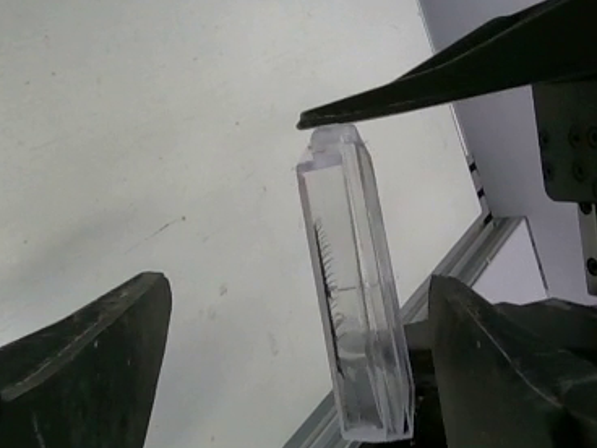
Prompt: Is pixel (422, 158) further back in the scene than pixel (190, 13)? Answer yes or no.
Response: yes

Prompt: What's the 3D distance pixel (211, 111) to pixel (190, 13)?
Response: roughly 5.7 cm

Prompt: depth from camera for pixel (417, 0)
Response: roughly 56.8 cm

Prompt: Of the two, pixel (351, 447) and pixel (490, 65), which one is farther back?
Response: pixel (351, 447)

